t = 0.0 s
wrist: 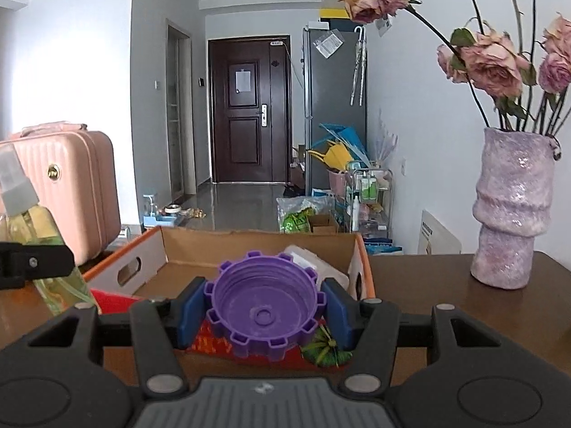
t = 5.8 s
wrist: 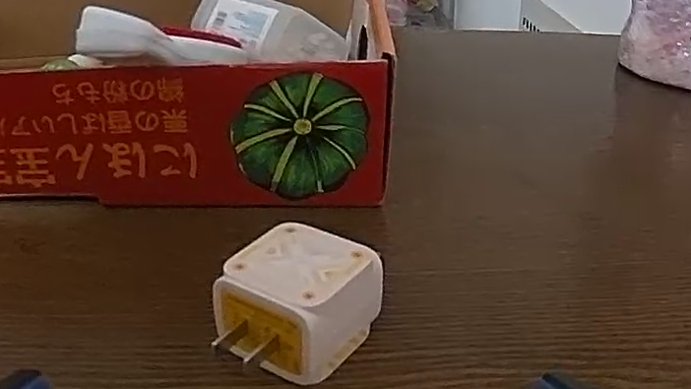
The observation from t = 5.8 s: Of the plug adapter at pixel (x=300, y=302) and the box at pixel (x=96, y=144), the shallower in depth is the plug adapter.
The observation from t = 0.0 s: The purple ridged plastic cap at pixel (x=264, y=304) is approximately four centimetres in width.
